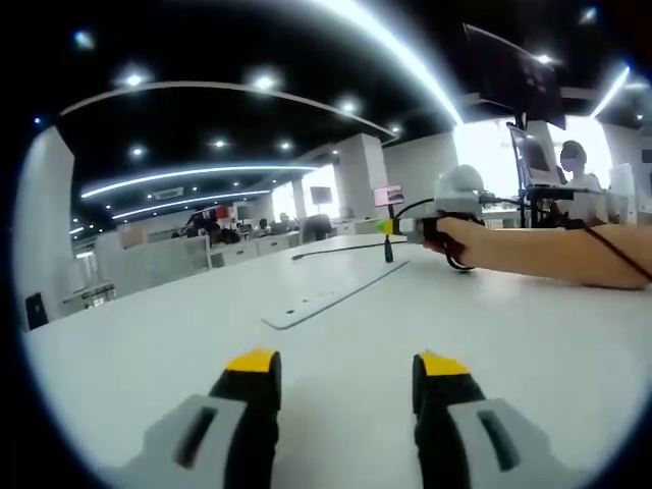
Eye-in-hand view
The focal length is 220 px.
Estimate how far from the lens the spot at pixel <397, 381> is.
The spot at pixel <397, 381> lies at roughly 11.8 cm from the camera.
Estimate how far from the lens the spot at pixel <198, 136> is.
The spot at pixel <198, 136> lies at roughly 275.0 cm from the camera.
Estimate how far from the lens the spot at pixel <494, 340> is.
The spot at pixel <494, 340> lies at roughly 12.7 cm from the camera.
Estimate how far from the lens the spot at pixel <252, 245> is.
The spot at pixel <252, 245> lies at roughly 206.9 cm from the camera.
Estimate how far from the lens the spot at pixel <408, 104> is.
The spot at pixel <408, 104> lies at roughly 312.2 cm from the camera.
